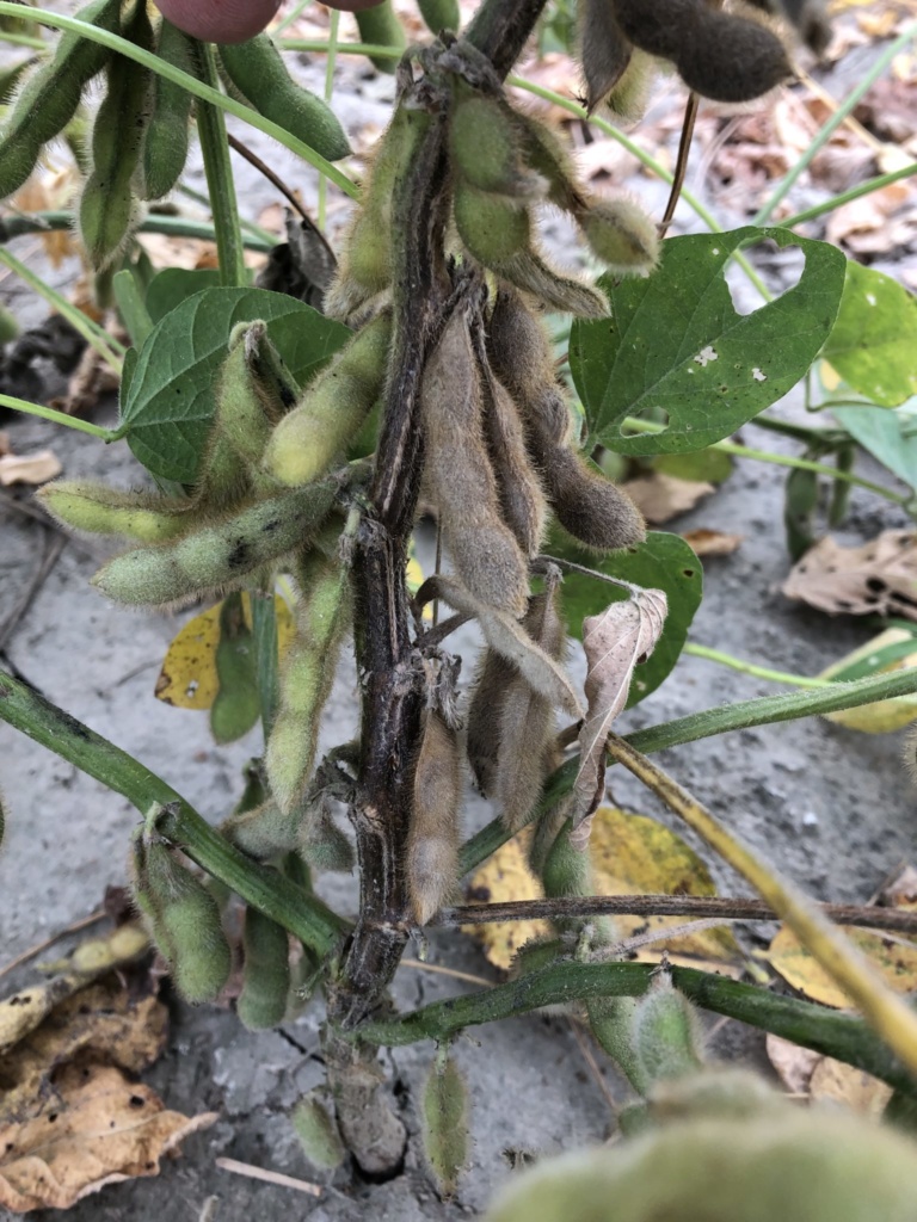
| object width the brown dried soybean pod @ (467, 474) (centimeters) | 1 |
| the green soybean leaf @ (700, 344) est. width (centimeters) | 4 |
| real length of the dried brown leaf @ (611, 683) (centimeters) | 4 |
| the brown dried soybean pod @ (467, 474) overall length (centimeters) | 4 |
| the green soybean pod @ (217, 551) depth (centimeters) | 22 |
| the green soybean pod @ (217, 551) width estimate (centimeters) | 1 |
| the brown dried soybean pod @ (467, 474) or the green soybean leaf @ (700, 344) farther away | green soybean leaf |
